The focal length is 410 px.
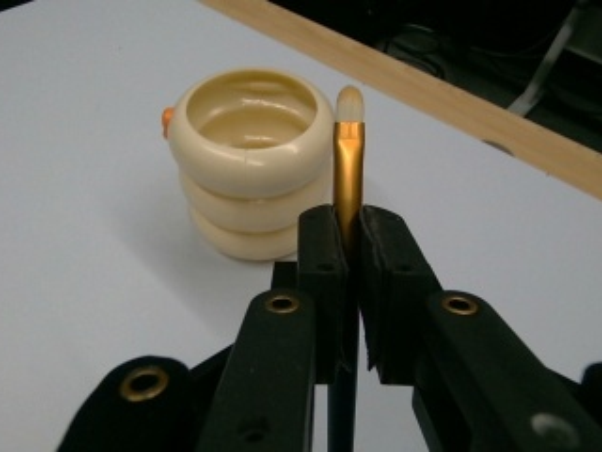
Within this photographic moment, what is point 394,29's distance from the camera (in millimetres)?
1852

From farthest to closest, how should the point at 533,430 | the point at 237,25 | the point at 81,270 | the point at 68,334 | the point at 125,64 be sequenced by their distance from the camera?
the point at 237,25 > the point at 125,64 > the point at 81,270 > the point at 68,334 > the point at 533,430

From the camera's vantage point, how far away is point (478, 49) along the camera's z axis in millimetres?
1837

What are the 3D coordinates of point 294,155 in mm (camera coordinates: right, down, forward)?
(-3, -39, 225)

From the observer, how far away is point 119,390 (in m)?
0.056

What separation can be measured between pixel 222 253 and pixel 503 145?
0.308 m

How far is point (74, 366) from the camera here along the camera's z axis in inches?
9.78

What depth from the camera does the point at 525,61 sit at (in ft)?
5.709

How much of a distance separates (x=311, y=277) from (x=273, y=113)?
0.238m

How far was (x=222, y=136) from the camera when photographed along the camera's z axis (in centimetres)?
29.5

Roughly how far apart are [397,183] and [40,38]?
1.399 ft

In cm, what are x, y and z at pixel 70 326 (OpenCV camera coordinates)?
(-14.7, 6.4, 26.4)

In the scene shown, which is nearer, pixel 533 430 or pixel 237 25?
pixel 533 430

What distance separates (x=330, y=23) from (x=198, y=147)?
1569 mm

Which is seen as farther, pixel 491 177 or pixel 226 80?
pixel 491 177

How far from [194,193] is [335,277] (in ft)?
0.630

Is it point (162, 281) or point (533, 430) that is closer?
point (533, 430)

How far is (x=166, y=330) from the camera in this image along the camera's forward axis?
26.3 centimetres

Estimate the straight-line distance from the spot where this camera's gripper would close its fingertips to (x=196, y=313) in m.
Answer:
0.184

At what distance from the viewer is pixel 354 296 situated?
9.8 cm

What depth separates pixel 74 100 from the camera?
0.398 metres

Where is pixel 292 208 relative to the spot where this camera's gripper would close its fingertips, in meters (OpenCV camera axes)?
(-0.017, -0.017, 0.137)

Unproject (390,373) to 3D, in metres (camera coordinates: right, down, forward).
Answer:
(0.018, 0.029, 0.080)

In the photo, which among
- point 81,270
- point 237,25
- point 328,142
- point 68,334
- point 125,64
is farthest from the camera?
point 237,25

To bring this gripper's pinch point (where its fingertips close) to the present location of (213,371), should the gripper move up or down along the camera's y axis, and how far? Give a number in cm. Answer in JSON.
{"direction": "down", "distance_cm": 1.7}

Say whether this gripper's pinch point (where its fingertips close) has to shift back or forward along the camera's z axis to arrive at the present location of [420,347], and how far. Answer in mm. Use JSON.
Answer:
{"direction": "back", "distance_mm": 37}

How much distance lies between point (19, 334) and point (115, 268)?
2.66 inches
